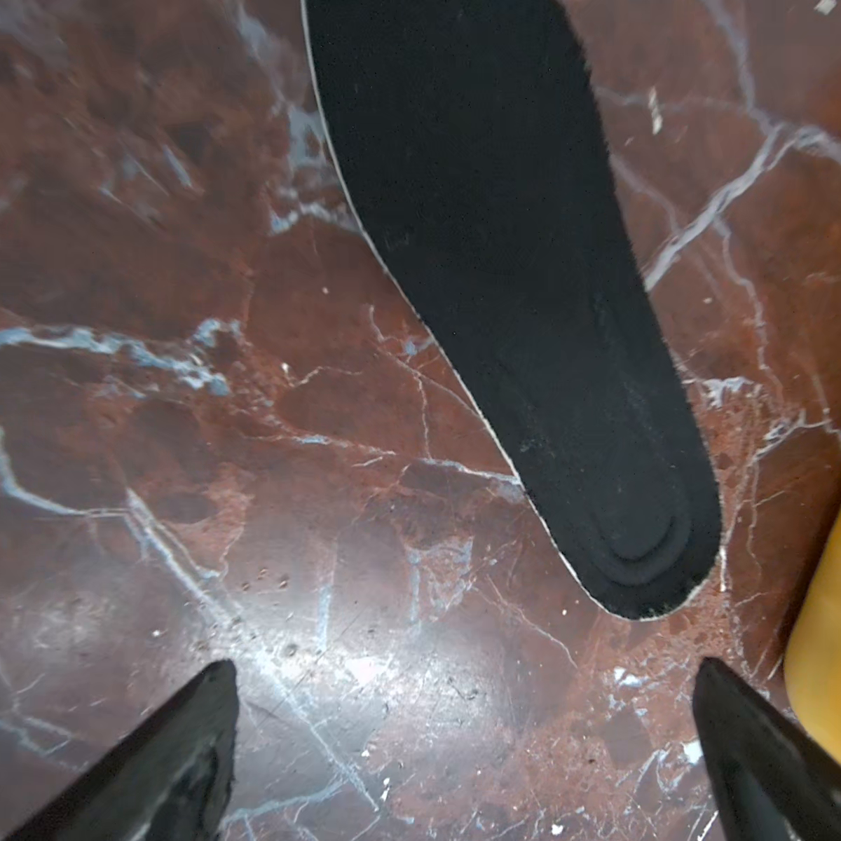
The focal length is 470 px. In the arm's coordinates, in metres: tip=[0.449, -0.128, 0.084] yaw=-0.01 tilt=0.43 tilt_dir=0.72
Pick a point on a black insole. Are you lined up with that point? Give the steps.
Black insole: at (527, 291)
Where the gripper would land: (403, 540)
Error right in the image ≈ 0.038 m
Error up in the image ≈ 0.076 m
Image right, in the arm's axes = (cos(yaw), sin(yaw)) = (cos(-0.01), sin(-0.01)) = (1.000, -0.010)
Image up, in the arm's axes = (-sin(yaw), cos(yaw)) = (0.010, 1.000)
Move = error right × image right + error up × image up = 0.038 × (1.000, -0.010) + 0.076 × (0.010, 1.000) = (0.039, 0.076) m
Target = tip + move = (0.449, -0.128) + (0.039, 0.076) = (0.488, -0.052) m
Length of the move = √(0.039² + 0.076²) = 0.085 m
Lined up (within 0.02 m)? 0.085 ≥ 0.02, so no
